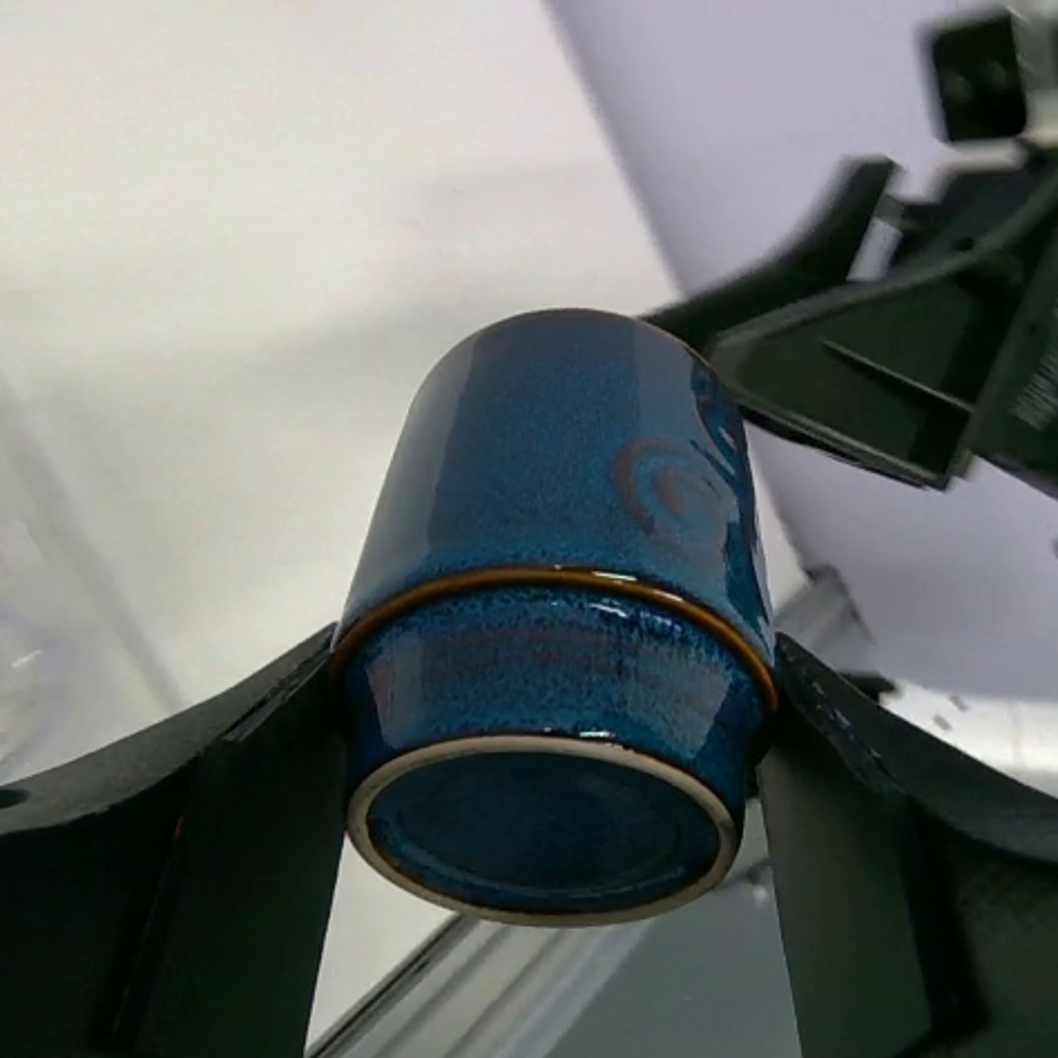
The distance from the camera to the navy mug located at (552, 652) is 3.9 inches.
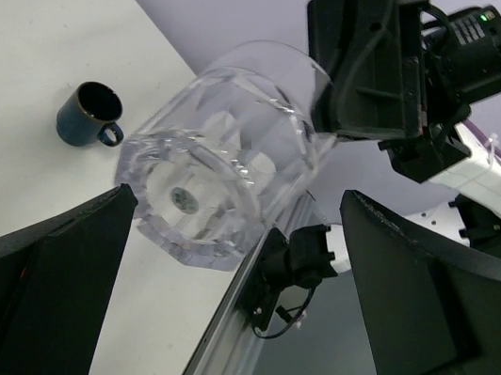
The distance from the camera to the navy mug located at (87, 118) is 18.0 inches.
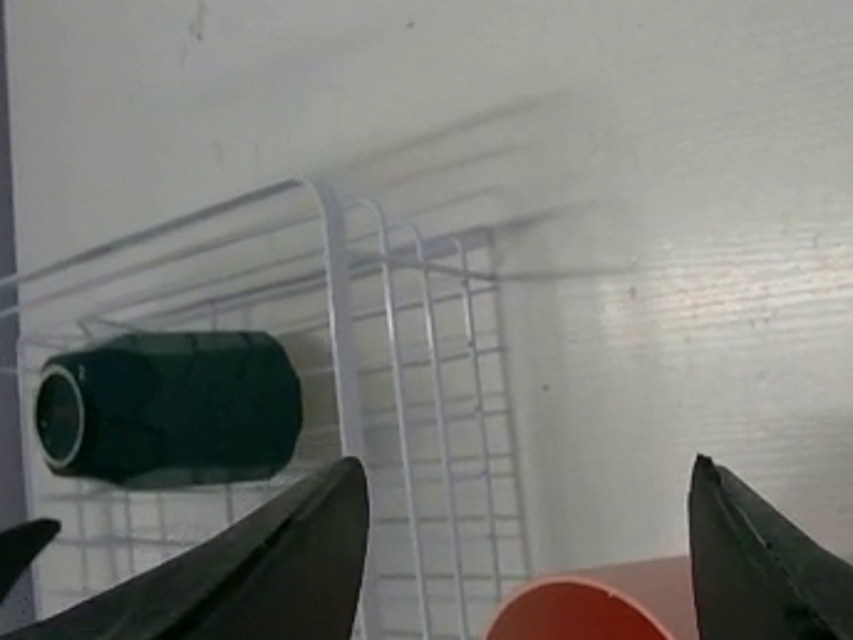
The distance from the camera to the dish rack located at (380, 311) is 20.4 inches.
